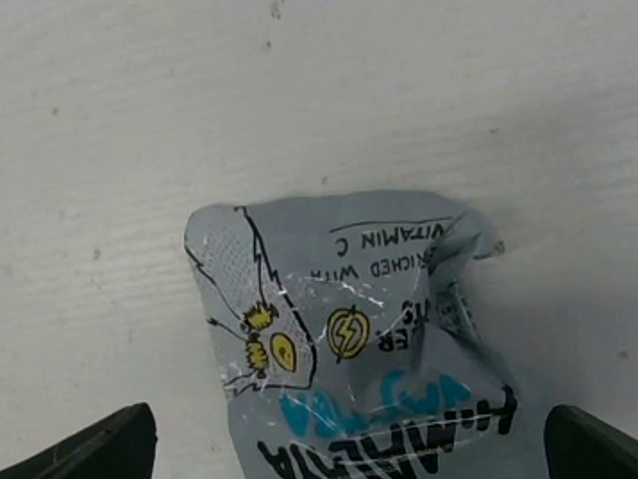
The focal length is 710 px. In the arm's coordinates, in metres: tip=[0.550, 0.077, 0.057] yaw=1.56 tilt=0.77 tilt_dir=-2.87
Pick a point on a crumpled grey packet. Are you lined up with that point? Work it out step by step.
Crumpled grey packet: pixel (351, 370)
Spot straight below the gripper: (376, 397)
Offset right in the picture ≈ -0.007 m
Offset up in the picture ≈ 0.007 m
Picture right, in the arm's axes = (cos(yaw), sin(yaw)) = (cos(1.56), sin(1.56)) = (0.011, 1.000)
Picture up, in the arm's axes = (-sin(yaw), cos(yaw)) = (-1.000, 0.011)
Move = offset right × picture right + offset up × picture up = -0.007 × (0.011, 1.000) + 0.007 × (-1.000, 0.011) = (-0.007, -0.007) m
Goal = tip + move = (0.550, 0.077) + (-0.007, -0.007) = (0.543, 0.070) m
Distance to move = √((-0.007)² + (-0.007)²) = 0.010 m
Lined up (within 0.02 m)? 0.010 < 0.02, so yes
